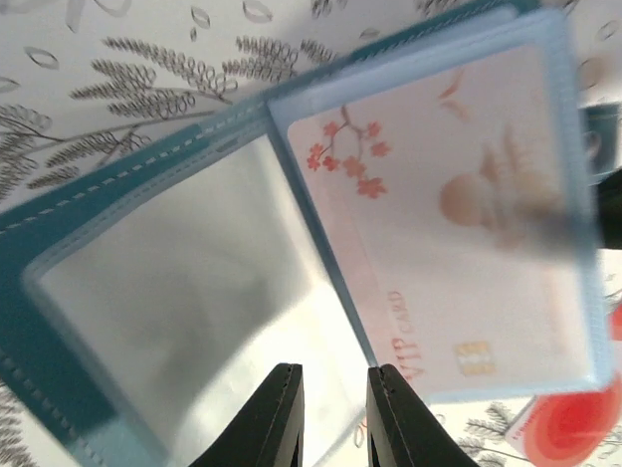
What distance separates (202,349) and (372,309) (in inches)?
1.82

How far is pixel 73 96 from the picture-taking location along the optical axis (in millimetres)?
96

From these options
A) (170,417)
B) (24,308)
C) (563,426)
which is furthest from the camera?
(563,426)

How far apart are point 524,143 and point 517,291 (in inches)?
1.43

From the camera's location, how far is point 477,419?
162 millimetres

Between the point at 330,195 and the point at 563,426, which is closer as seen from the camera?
the point at 330,195

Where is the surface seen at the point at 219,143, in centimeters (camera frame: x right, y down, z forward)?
(-2.2, -2.2, 10.4)

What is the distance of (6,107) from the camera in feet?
0.31

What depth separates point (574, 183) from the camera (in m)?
0.09

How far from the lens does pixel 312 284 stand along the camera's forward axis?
12.2cm

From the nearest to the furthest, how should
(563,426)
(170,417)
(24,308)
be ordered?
(24,308), (170,417), (563,426)

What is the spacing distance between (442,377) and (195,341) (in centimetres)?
6.8

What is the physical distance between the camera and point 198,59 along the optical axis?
0.10 metres

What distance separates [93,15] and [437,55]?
0.07 m

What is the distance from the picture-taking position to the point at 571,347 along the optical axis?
0.345 ft

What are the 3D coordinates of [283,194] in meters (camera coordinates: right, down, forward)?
(-0.007, -0.010, 0.114)

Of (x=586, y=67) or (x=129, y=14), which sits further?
(x=586, y=67)

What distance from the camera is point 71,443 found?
0.10 m

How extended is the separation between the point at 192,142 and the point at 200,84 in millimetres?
14

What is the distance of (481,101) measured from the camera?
85 mm

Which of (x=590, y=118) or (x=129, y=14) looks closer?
(x=129, y=14)

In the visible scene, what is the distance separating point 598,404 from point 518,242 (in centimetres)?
13.6

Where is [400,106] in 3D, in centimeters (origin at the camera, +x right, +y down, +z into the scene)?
(1.9, -2.7, 9.0)
